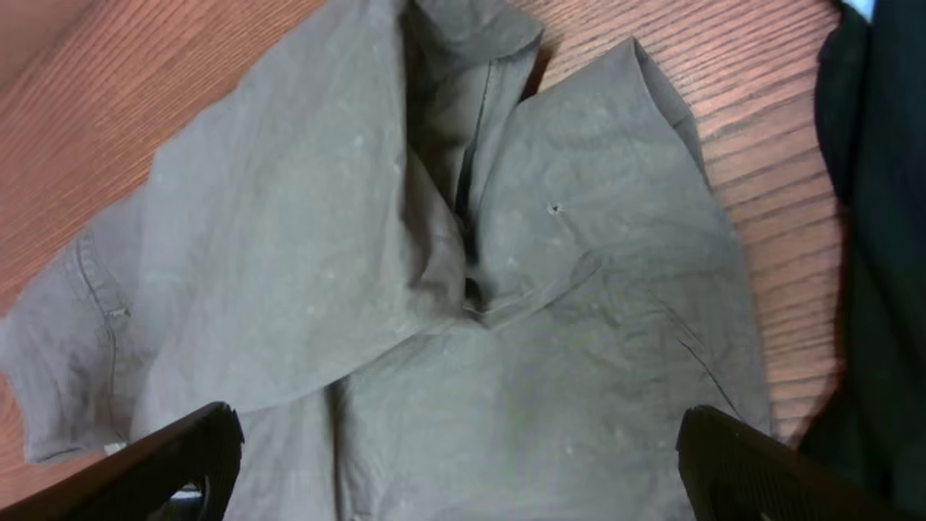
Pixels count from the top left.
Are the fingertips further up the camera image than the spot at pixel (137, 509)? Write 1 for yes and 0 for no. 1.
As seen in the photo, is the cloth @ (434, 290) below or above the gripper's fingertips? Above.
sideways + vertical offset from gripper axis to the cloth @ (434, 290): 0.4 in to the left and 1.0 in down.
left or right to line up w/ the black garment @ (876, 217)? Right.
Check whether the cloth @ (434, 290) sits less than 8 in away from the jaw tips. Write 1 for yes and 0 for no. 1
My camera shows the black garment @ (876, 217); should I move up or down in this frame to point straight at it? Up.
